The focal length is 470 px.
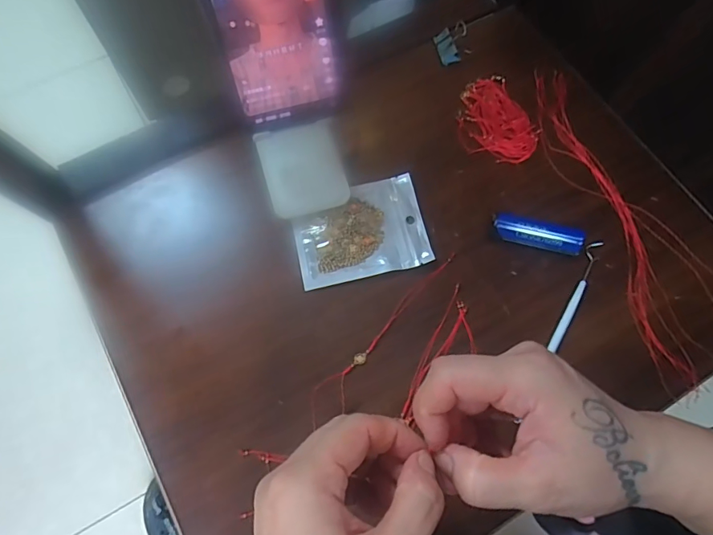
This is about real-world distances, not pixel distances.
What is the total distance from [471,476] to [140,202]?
335mm

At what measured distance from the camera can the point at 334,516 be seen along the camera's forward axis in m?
0.19

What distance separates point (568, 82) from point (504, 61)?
64 millimetres

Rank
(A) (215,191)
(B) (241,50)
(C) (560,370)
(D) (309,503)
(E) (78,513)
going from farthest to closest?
(E) (78,513), (A) (215,191), (B) (241,50), (C) (560,370), (D) (309,503)

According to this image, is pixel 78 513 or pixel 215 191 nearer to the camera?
pixel 215 191

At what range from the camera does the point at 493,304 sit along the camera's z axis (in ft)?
1.22

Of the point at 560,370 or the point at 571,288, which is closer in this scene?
the point at 560,370

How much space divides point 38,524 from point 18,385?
214mm

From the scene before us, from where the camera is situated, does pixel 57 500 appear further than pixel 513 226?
Yes

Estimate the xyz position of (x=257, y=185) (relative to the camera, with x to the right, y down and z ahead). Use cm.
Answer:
(-8.5, -7.0, 39.8)

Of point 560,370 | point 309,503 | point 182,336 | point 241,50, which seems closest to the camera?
point 309,503

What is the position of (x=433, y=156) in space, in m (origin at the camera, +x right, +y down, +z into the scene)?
(0.068, -0.099, 0.415)

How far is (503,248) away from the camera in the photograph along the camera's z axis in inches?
15.17

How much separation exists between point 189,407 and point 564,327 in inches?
11.32

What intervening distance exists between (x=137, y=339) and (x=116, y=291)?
0.144 ft

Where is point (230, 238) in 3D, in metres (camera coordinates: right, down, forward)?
(-0.104, -0.024, 0.386)

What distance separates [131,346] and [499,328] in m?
0.28

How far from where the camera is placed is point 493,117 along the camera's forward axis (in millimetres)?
426

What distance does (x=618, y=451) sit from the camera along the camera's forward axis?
208 mm

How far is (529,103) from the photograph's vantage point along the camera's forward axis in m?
0.43

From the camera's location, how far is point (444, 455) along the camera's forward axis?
0.23m

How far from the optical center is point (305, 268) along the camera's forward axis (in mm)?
377

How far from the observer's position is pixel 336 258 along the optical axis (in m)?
0.38
